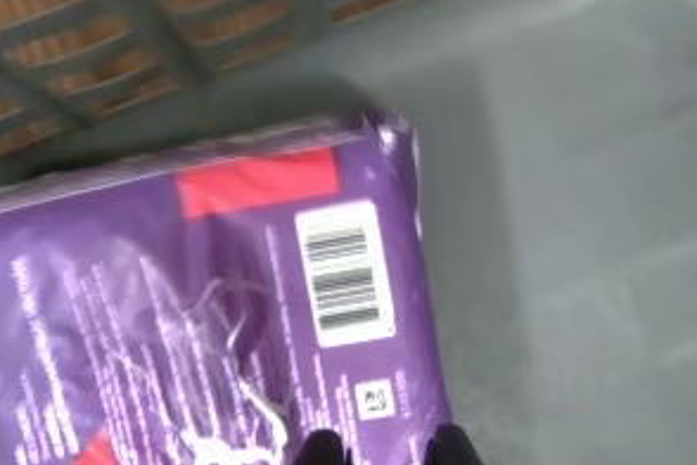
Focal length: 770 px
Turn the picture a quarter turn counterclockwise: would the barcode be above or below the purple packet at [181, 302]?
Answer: above
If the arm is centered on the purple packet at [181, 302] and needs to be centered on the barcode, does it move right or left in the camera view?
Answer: right
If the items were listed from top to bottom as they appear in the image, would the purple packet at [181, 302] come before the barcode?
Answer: no
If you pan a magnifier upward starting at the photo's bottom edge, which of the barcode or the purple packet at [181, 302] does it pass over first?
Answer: the purple packet
